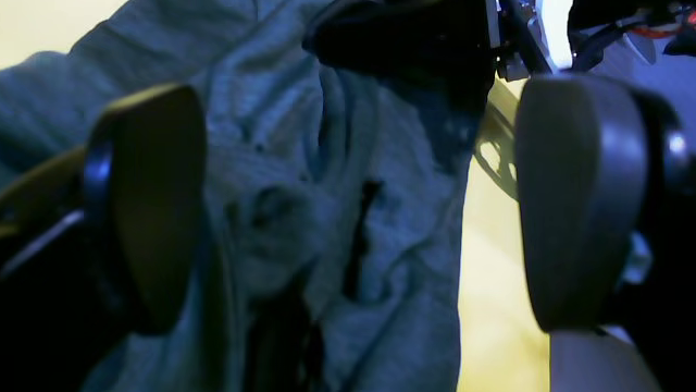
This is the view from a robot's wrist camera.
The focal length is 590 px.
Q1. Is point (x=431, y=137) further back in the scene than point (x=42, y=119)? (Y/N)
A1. Y

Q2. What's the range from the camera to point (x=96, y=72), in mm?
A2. 222 mm

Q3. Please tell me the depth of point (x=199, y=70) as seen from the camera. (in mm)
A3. 253 mm

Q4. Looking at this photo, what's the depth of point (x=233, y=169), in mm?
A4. 233 mm

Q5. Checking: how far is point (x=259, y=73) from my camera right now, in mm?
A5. 273 mm

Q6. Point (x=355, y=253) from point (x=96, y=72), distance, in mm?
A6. 120 mm

